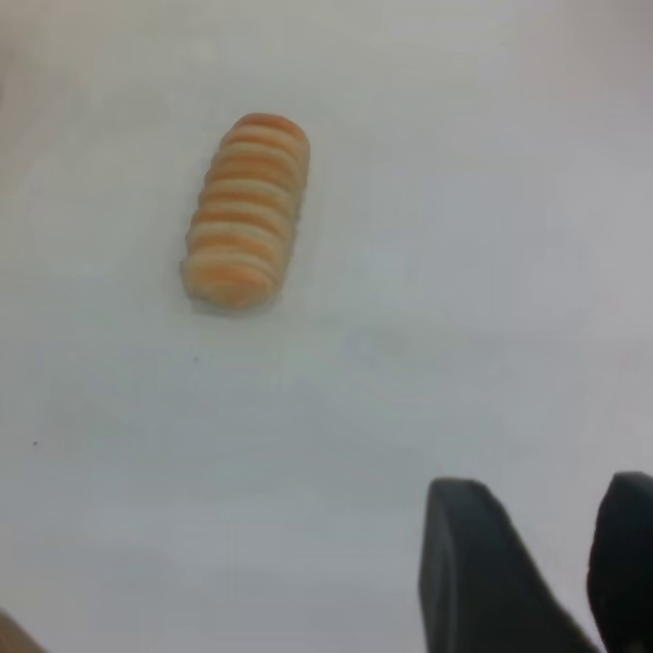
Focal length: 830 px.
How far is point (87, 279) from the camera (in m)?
0.53
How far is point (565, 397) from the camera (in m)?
0.48
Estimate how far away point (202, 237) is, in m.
0.50
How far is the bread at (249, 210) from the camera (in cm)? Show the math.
True size ≈ 6.2 cm
Endpoints: (200, 197), (296, 224)
Size in the image = √((296 − 200)² + (224 − 197)²) = 100 px
Distance = focal length × true size / size in the image = 830 × 6.2 / 100 = 51.5 cm
